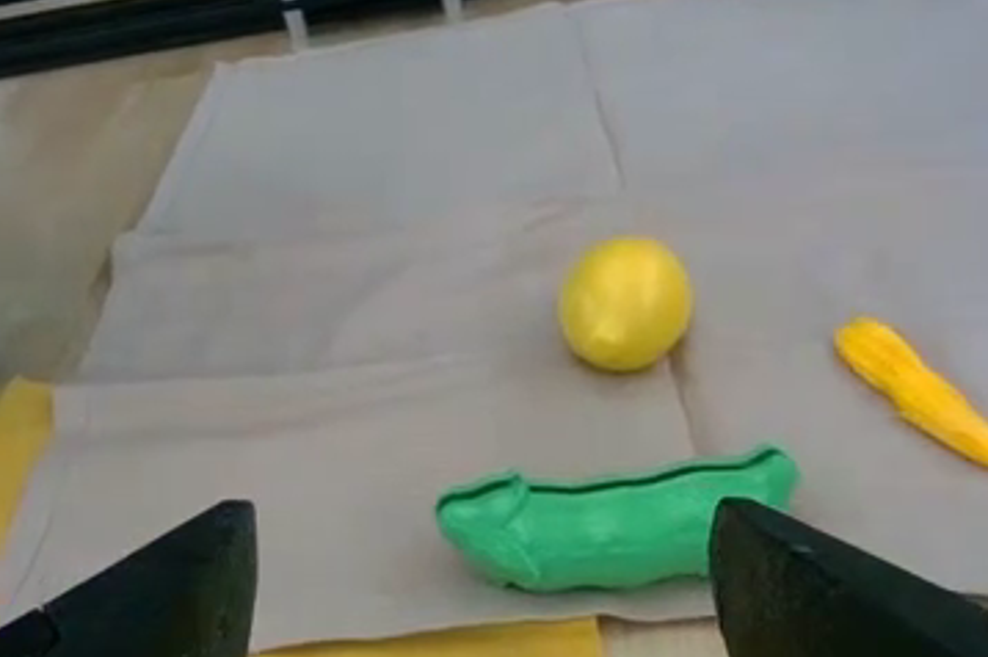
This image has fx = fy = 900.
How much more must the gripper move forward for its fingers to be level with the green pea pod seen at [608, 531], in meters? 0.109 m
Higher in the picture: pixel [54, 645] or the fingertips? the fingertips
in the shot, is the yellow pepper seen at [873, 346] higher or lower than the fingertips higher
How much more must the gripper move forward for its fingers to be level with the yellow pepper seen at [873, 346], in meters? 0.176 m
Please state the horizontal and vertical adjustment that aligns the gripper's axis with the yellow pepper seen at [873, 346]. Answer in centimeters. 14.0 cm right, 2.8 cm down
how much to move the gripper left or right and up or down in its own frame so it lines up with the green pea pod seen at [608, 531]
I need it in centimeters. 4.3 cm right, 5.7 cm down
